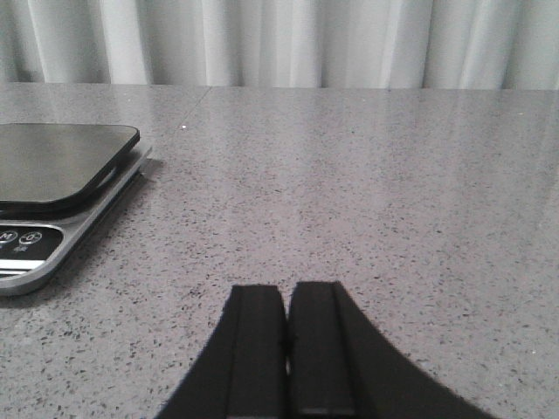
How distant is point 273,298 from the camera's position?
10.0 centimetres

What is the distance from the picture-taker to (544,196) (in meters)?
0.342

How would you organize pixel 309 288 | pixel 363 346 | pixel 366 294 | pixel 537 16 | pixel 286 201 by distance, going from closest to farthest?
pixel 363 346, pixel 309 288, pixel 366 294, pixel 286 201, pixel 537 16

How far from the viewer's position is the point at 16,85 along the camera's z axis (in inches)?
26.34

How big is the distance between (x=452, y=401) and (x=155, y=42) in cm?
69.0

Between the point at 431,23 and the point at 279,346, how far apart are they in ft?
2.192

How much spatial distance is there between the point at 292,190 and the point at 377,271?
0.117m

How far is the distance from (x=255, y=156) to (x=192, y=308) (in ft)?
0.701

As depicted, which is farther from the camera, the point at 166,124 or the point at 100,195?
the point at 166,124

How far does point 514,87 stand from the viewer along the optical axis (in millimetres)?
671

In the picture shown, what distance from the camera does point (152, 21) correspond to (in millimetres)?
648

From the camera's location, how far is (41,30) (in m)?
0.649

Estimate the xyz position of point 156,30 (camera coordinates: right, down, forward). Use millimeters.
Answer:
(-182, -255, 657)

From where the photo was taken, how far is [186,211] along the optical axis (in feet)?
1.052

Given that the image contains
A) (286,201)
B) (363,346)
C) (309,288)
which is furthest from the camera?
(286,201)

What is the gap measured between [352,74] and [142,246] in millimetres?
510

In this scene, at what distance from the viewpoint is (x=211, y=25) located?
0.635m

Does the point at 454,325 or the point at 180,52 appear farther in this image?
the point at 180,52

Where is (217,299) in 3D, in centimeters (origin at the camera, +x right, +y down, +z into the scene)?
(-3.2, 5.5, 23.5)

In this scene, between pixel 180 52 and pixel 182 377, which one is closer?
pixel 182 377

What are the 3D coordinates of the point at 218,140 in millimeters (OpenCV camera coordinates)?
(-62, -63, 458)

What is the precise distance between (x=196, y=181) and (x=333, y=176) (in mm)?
118

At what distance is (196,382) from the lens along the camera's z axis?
0.072 meters
